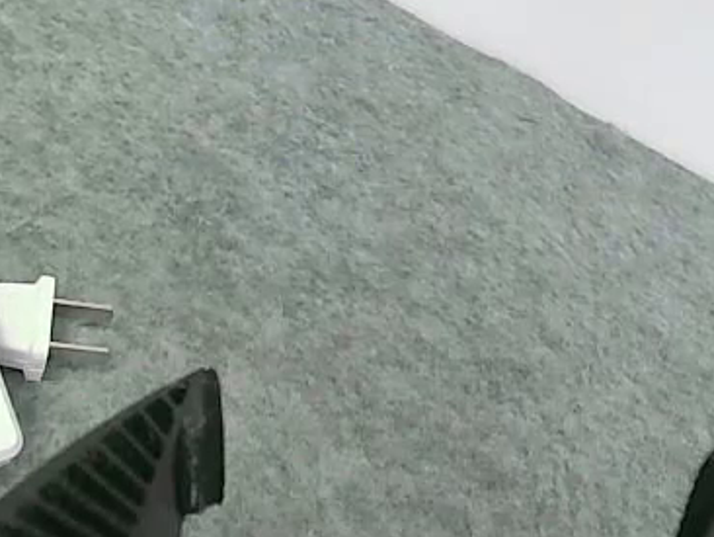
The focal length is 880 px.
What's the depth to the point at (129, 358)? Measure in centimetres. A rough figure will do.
23
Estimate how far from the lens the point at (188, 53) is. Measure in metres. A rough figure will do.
0.33
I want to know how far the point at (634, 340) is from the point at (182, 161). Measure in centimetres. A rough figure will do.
19
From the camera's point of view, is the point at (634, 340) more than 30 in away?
no
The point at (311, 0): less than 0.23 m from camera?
no
